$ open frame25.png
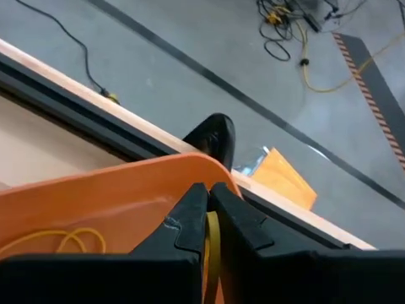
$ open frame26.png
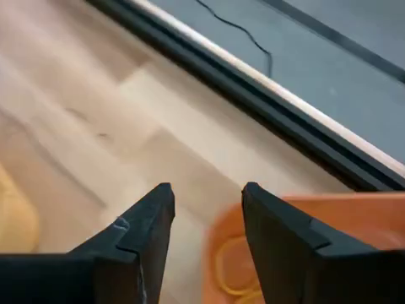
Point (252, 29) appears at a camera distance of 1.36 metres.
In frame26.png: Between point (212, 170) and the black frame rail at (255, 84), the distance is 0.07 metres.
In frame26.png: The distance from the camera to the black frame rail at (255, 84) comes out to 0.22 metres.
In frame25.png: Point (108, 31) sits 1.36 metres from the camera.
